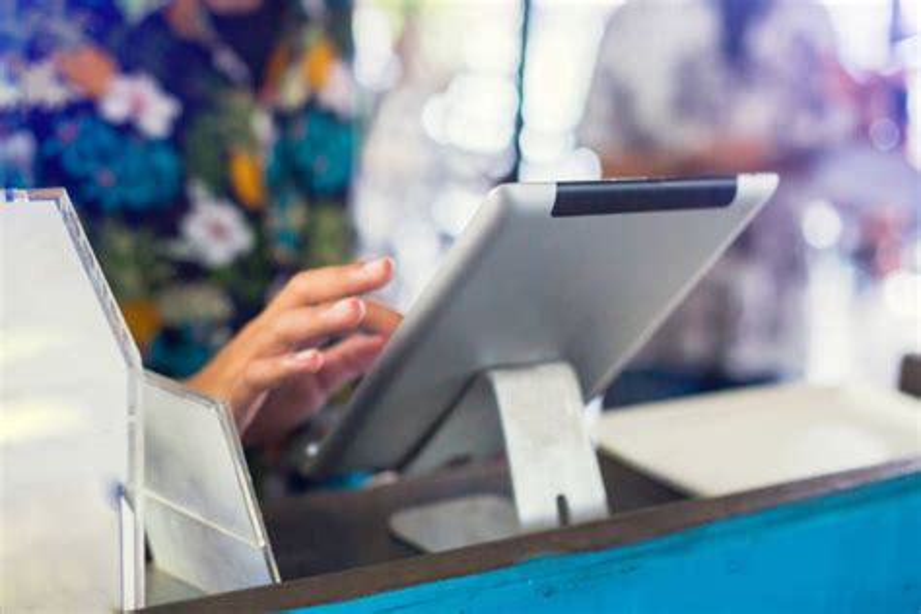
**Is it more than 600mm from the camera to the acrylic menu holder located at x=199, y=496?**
Yes.

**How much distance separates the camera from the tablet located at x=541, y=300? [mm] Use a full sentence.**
The distance between the camera and the tablet located at x=541, y=300 comes out to 897mm.

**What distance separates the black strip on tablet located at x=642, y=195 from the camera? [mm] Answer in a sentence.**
The black strip on tablet located at x=642, y=195 lies at roughly 859mm from the camera.

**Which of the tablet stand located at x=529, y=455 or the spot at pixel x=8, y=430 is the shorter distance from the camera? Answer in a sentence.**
Checking the tablet stand located at x=529, y=455 against the spot at pixel x=8, y=430, the one with less depth is the spot at pixel x=8, y=430.

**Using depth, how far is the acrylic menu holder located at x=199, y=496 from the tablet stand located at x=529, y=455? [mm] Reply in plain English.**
Straight-line distance, the acrylic menu holder located at x=199, y=496 to the tablet stand located at x=529, y=455: 198mm.

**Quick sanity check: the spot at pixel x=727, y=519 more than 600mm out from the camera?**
Yes.

